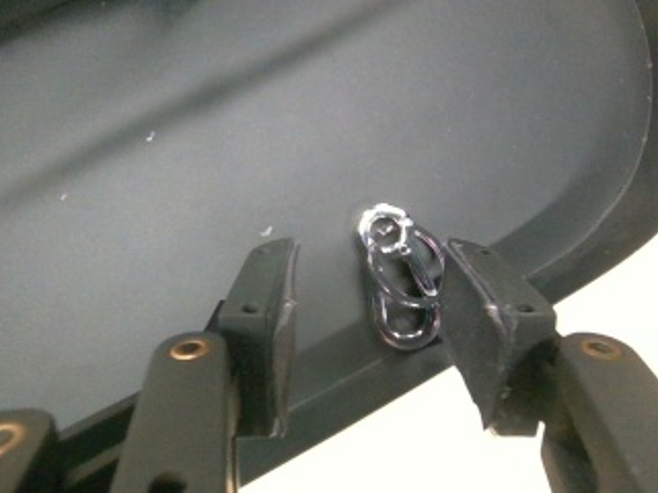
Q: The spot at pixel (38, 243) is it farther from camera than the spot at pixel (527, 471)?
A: no
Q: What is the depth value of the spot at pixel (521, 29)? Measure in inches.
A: 6.4
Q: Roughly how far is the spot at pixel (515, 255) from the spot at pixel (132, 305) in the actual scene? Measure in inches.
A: 5.2
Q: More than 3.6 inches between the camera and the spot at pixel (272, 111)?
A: yes
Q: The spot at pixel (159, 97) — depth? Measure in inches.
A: 5.7
